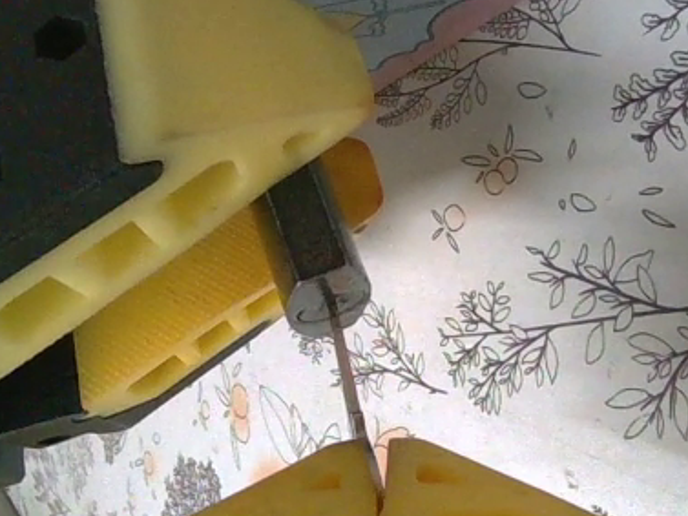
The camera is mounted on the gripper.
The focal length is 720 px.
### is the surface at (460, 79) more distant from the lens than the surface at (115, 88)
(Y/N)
Y

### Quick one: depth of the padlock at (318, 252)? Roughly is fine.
10 cm

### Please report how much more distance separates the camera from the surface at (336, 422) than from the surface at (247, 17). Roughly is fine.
9 cm

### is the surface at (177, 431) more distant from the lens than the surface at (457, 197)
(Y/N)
Y

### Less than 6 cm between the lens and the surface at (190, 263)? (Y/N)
N

